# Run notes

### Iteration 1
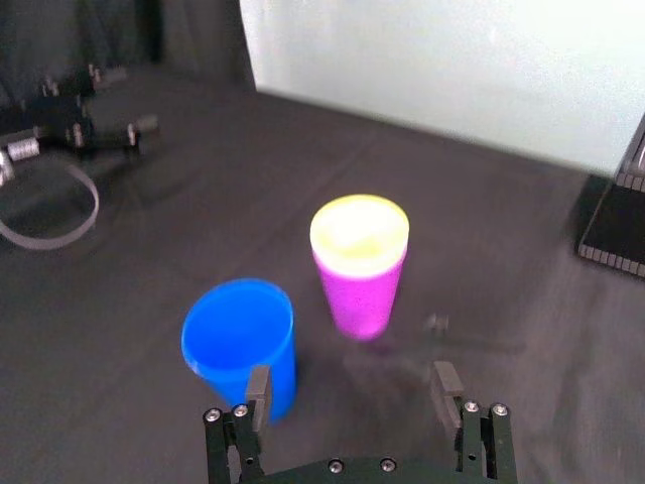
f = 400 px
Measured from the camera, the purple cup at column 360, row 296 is 10.2 inches away.
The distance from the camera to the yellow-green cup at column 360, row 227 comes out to 10.4 inches.
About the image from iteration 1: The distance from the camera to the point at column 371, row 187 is 17.6 inches.
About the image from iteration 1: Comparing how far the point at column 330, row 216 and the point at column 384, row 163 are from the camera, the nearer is the point at column 330, row 216.

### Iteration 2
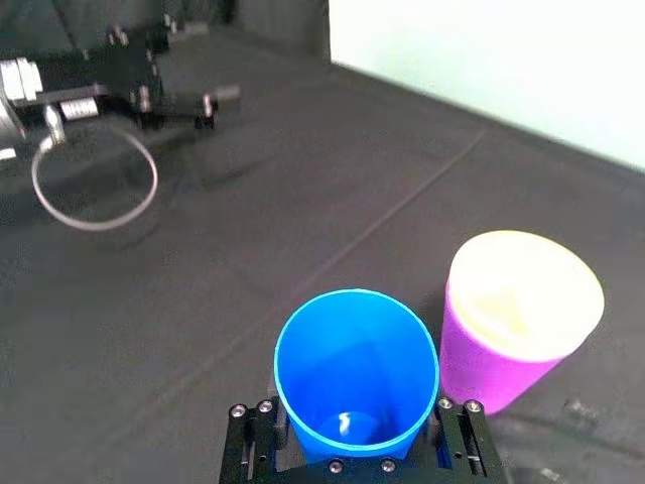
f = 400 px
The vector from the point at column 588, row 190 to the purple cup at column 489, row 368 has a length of 10.8 inches.

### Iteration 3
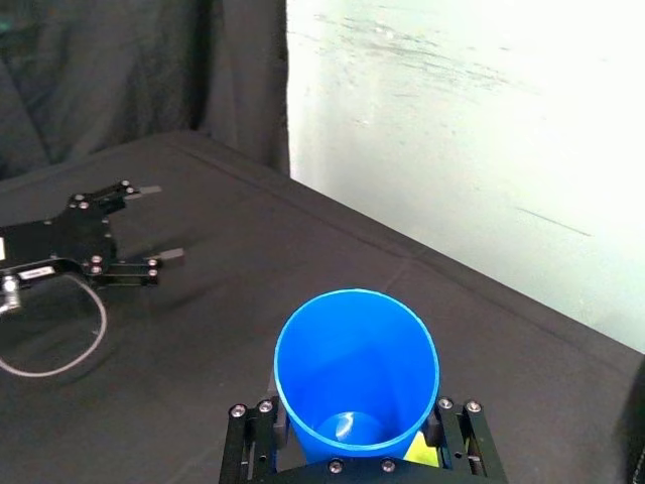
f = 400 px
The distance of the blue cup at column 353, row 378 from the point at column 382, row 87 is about 27.9 inches.
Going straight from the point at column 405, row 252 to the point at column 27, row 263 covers 15.6 inches.
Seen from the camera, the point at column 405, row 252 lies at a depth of 20.3 inches.
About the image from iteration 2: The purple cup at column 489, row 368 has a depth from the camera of 7.1 inches.
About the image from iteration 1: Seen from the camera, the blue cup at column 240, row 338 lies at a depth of 10.8 inches.
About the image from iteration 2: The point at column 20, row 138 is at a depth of 10.8 inches.
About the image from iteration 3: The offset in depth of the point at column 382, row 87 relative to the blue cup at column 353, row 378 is 23.3 inches.
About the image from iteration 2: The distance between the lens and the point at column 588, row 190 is 14.4 inches.
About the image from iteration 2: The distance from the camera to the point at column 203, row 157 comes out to 16.8 inches.
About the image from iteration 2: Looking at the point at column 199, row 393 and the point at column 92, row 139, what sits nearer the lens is the point at column 199, row 393.
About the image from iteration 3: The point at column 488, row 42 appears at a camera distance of 24.0 inches.
